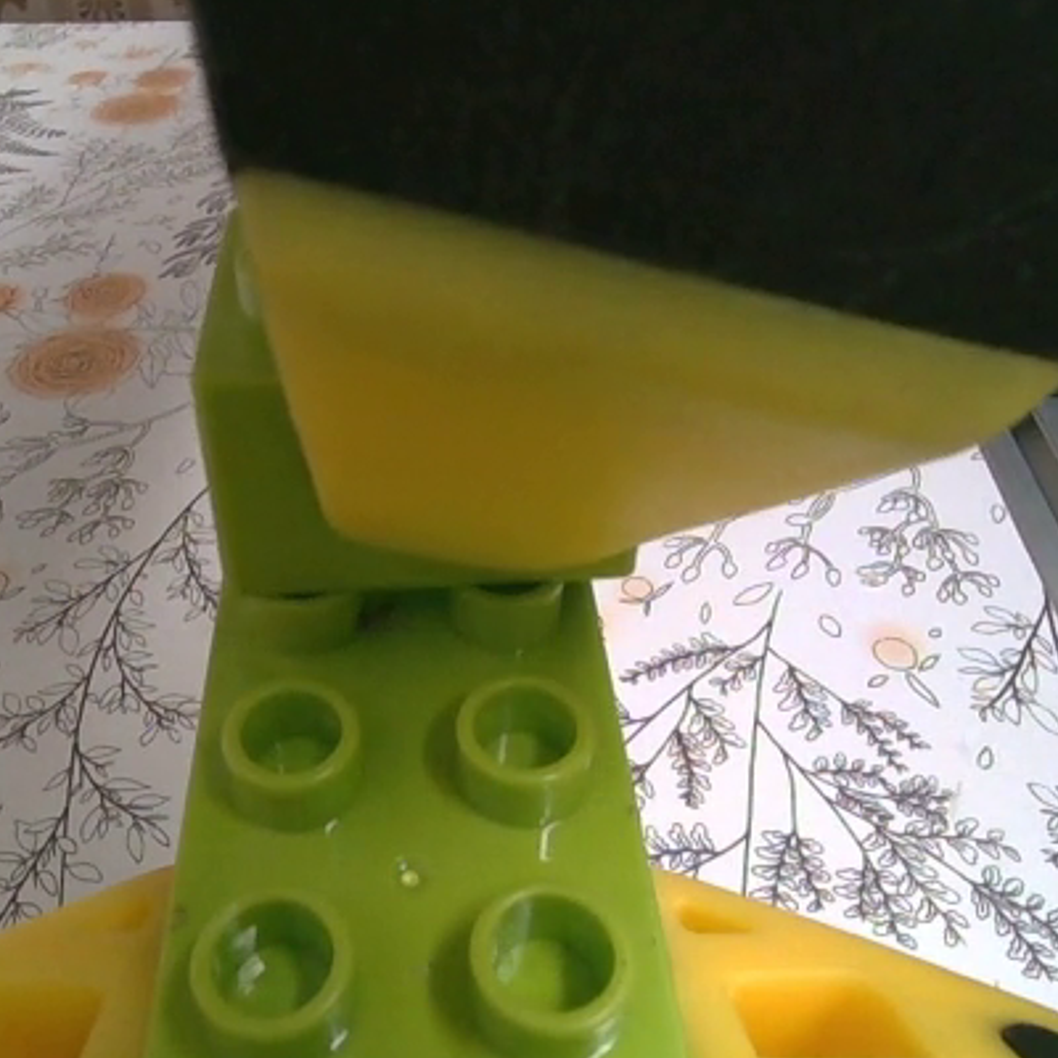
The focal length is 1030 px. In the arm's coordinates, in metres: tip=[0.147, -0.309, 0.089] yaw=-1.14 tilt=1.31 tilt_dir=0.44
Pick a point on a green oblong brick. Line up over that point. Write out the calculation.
Green oblong brick: pixel (408, 834)
Going straight down, the gripper lands at: (415, 921)
Error right in the picture ≈ 0.001 m
Error up in the picture ≈ -0.009 m (as if seen from straight overhead; perspective puts the point's pixel above the landing spot)
Picture right, in the arm's axes = (cos(yaw), sin(yaw)) = (cos(-1.14), sin(-1.14)) = (0.418, -0.909)
Picture up, in the arm's axes = (-sin(yaw), cos(yaw)) = (0.909, 0.418)
Move = error right × picture right + error up × picture up = 0.001 × (0.418, -0.909) + (-0.009) × (0.909, 0.418) = (-0.008, -0.005) m
New position = tip + move = (0.147, -0.309) + (-0.008, -0.005) = (0.139, -0.314) m
Length of the move = √((-0.008)² + (-0.005)²) = 0.009 m
Lined up before moving (within 0.02 m)? 0.009 < 0.02, so yes
